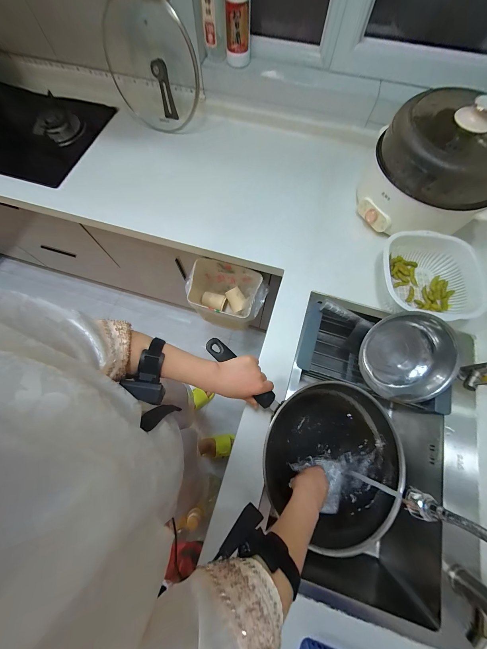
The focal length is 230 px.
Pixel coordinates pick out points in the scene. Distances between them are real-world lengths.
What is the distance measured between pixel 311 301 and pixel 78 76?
3.656ft

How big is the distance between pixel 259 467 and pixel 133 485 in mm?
326

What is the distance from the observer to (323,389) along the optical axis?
1.740ft

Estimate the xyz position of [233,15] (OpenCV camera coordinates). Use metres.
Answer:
(-0.027, -0.851, 0.625)

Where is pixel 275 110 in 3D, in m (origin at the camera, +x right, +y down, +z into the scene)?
(0.110, -0.742, 0.787)

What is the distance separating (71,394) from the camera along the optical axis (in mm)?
236

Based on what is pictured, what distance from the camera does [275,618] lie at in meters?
0.244

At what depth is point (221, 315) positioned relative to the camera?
29.75 inches

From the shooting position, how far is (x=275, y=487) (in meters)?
0.474

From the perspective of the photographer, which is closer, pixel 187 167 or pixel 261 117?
pixel 261 117

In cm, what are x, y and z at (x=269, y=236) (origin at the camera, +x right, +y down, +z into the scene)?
(14.0, -46.9, 120.3)

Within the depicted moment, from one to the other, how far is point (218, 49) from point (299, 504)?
1.235m

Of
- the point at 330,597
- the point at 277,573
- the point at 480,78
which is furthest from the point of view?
the point at 480,78

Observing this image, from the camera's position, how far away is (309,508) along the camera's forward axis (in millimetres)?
381

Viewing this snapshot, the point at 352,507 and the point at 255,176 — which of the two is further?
the point at 255,176

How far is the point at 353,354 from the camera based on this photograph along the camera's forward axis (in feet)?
2.171

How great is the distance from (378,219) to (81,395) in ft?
2.653

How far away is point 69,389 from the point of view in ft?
0.779

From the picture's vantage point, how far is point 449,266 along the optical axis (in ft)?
2.122

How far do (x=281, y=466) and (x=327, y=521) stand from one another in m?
0.131

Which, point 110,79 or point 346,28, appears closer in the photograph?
point 346,28

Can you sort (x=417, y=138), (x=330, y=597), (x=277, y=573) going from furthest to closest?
1. (x=417, y=138)
2. (x=330, y=597)
3. (x=277, y=573)

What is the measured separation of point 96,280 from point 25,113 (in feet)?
2.712
